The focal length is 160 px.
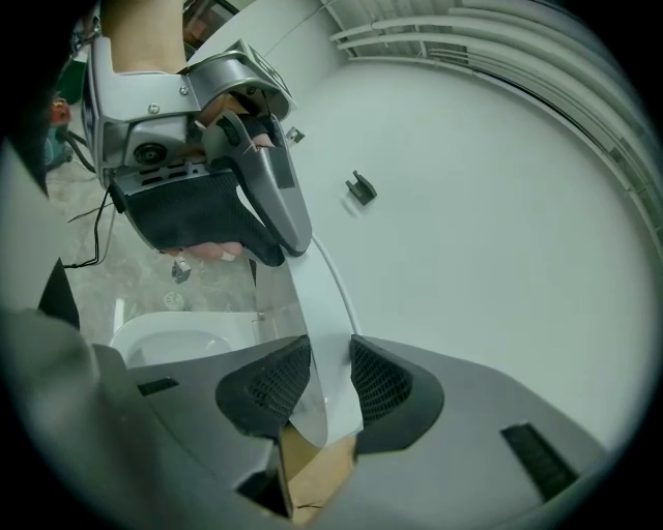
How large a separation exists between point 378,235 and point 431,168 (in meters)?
0.471

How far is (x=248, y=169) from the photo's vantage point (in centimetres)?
8.2

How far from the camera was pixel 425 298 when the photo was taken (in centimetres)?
60.3

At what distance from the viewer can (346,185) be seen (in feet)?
3.002

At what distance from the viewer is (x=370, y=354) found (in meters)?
0.089

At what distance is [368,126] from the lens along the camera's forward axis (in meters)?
0.918

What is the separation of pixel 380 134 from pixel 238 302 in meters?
1.523

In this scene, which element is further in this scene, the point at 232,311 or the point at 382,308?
the point at 232,311

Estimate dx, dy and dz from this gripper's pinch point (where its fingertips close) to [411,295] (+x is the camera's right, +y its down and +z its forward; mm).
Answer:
(363, 91, 528)

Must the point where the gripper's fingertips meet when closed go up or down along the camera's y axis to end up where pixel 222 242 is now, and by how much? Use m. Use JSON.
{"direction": "up", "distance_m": 0.068}

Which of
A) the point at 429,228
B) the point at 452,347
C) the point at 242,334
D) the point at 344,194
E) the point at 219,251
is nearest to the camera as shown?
the point at 219,251

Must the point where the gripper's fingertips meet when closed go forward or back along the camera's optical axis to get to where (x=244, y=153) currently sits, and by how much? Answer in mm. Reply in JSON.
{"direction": "back", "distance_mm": 29}

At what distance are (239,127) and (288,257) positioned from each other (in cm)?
10.0

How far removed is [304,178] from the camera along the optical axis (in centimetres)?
113.5

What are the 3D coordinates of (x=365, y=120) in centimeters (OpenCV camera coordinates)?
(26.6, -109.3, 94.2)

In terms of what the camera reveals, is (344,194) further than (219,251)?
Yes

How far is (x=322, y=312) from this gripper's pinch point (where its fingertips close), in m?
0.020

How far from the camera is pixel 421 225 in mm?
662

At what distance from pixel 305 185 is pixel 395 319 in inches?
42.05

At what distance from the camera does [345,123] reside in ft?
3.413

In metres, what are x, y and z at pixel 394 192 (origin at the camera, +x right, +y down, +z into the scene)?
(0.337, -0.375, 0.754)

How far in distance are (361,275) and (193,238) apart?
731mm

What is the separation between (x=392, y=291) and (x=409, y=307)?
0.352 feet

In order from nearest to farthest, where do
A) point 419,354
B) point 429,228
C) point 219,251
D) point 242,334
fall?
point 419,354
point 219,251
point 242,334
point 429,228

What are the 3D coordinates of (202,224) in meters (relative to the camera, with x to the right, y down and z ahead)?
(-0.089, -0.027, 0.089)

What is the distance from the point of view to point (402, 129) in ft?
2.551

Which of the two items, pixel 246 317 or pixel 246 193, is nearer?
pixel 246 193
